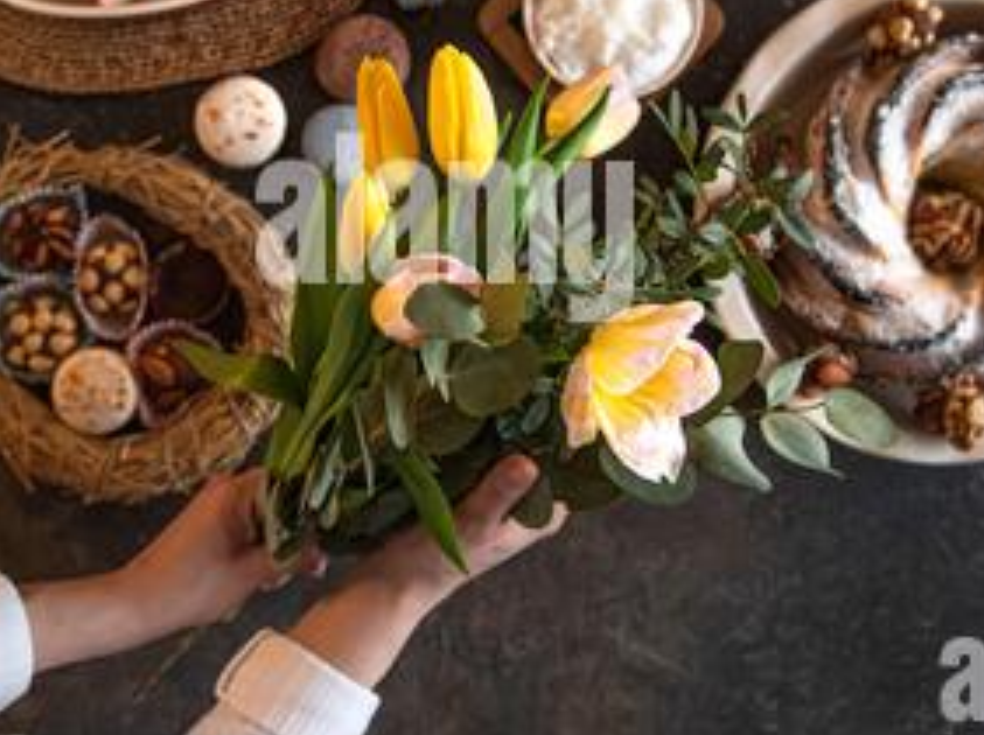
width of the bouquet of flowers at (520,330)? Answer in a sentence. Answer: It's about 0.29 metres across.
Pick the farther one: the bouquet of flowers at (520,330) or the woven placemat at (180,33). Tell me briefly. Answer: The woven placemat, by depth.
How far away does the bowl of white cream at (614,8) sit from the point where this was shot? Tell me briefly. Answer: Roughly 1.46 metres.
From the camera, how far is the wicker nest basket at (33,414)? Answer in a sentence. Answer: Its depth is about 1.47 metres.
